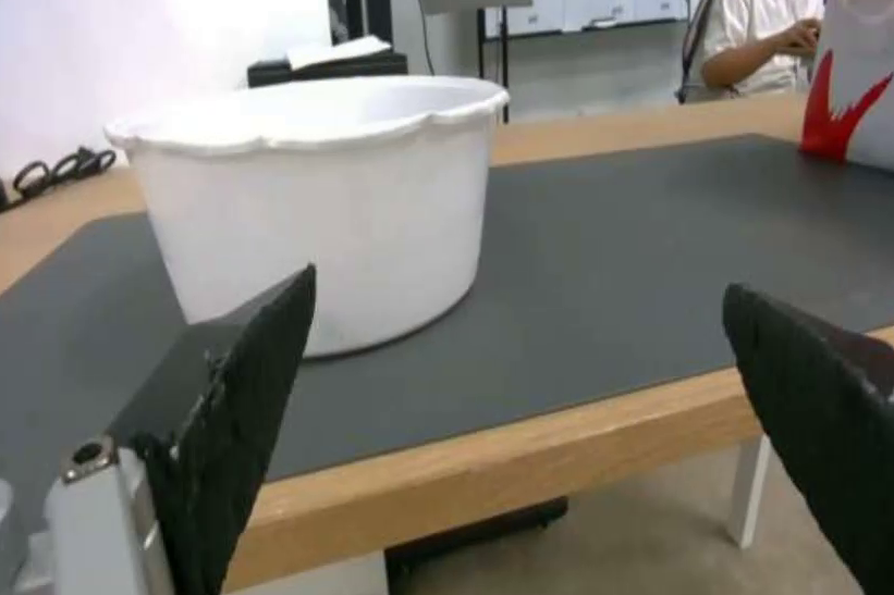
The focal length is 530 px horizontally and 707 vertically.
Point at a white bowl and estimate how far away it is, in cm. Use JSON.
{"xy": [355, 176], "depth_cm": 26.2}
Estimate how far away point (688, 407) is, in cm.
26.8
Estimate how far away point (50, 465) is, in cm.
23.9
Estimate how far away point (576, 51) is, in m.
3.162
